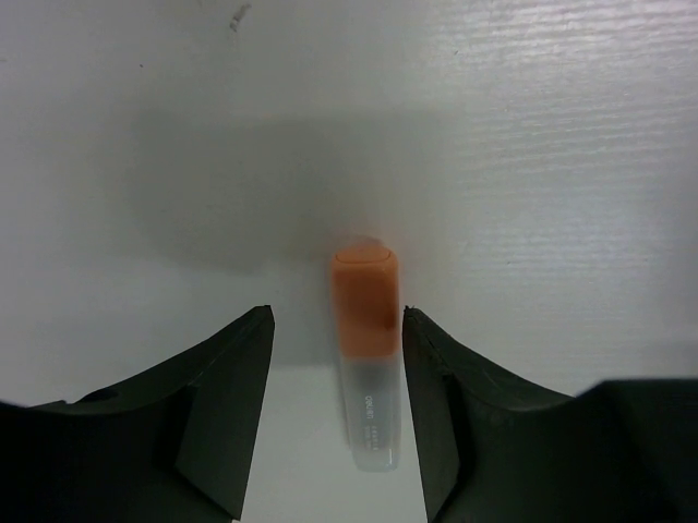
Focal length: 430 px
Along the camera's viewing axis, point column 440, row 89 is 128 mm out.
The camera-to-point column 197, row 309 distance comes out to 175 mm.
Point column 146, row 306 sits 176 mm from the camera.
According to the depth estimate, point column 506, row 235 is 149 mm from the camera.
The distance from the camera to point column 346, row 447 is 210 mm.
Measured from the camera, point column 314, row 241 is 155 mm away.
